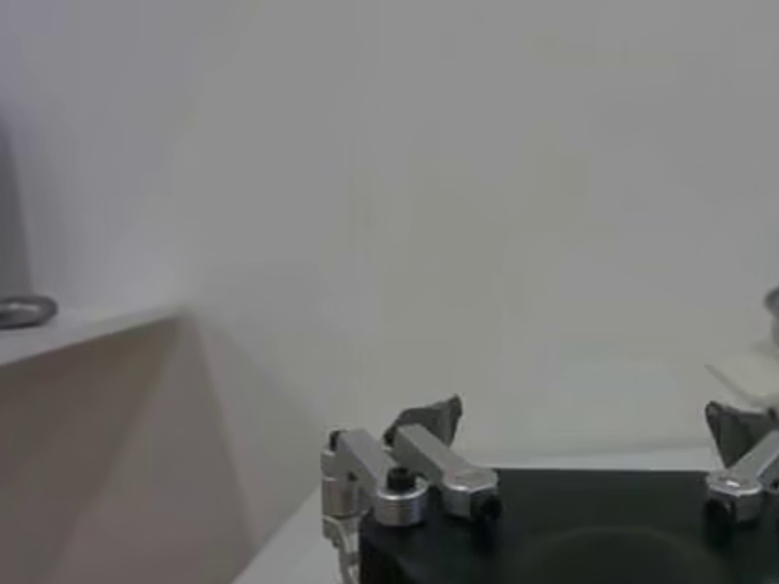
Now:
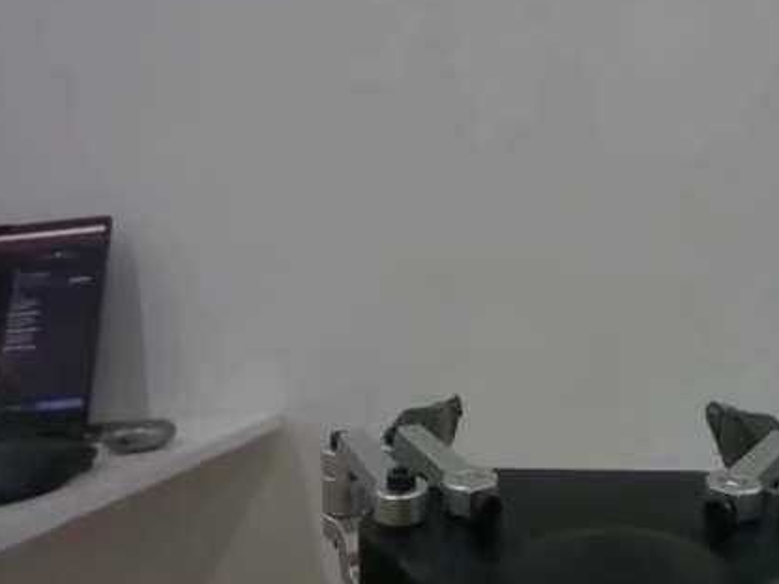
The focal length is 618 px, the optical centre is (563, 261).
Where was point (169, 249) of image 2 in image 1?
[50, 125]
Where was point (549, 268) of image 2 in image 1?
[460, 161]
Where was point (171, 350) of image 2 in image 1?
[57, 233]
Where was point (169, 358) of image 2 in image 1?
[55, 241]
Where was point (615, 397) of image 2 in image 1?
[521, 291]
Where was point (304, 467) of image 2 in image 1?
[206, 354]
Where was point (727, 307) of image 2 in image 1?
[633, 207]
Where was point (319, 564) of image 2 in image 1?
[223, 449]
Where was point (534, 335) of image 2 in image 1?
[443, 228]
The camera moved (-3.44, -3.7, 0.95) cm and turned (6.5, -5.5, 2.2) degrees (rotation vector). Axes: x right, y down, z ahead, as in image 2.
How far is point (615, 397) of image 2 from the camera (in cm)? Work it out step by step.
In image 1: (521, 291)
Lens distortion: small
Without the rotation = (521, 291) rotated by (-6.5, 5.5, -2.2) degrees = (583, 362)
Disparity in y = 362 - 397 = -35 px
Pixels from centre = 362 - 261 = 101 px
Depth = (focal length · move down - pixels from centre · move ahead) / disparity = (618 · (-3.7) - 101 · 0.95) / (-35) = (-2286.6 - 95.95) / (-35) = -2382.55 / (-35) = 68.1 cm
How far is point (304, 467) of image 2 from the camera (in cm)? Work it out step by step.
In image 1: (206, 354)
Lens distortion: small
Without the rotation = (206, 354) rotated by (-6.5, 5.5, -2.2) degrees = (279, 433)
Disparity in y = 433 - 467 = -34 px
Pixels from centre = 433 - 261 = 172 px
Depth = (focal length · move down - pixels from centre · move ahead) / disparity = (618 · (-3.7) - 172 · 0.95) / (-34) = (-2286.6 - 163.4) / (-34) = -2450 / (-34) = 72.1 cm
